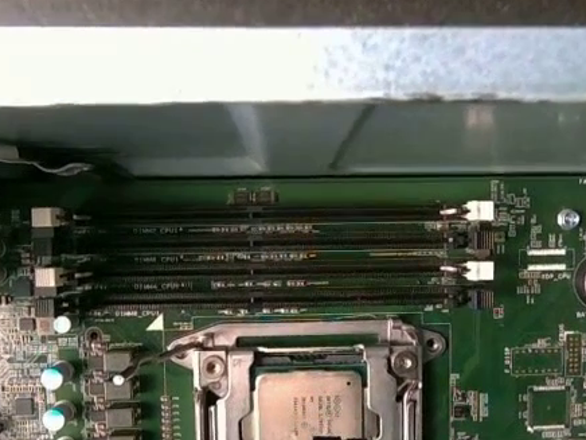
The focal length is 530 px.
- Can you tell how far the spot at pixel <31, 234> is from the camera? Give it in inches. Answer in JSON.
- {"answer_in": 7.7}
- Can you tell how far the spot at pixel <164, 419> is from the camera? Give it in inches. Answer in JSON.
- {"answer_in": 7.7}
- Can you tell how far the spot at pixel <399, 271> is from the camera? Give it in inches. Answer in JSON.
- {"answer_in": 7.6}
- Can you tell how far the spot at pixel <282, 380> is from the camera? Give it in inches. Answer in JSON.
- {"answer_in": 7.4}
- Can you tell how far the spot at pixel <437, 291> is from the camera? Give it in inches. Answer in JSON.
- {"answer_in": 7.6}
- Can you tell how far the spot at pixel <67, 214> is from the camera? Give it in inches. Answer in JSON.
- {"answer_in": 7.3}
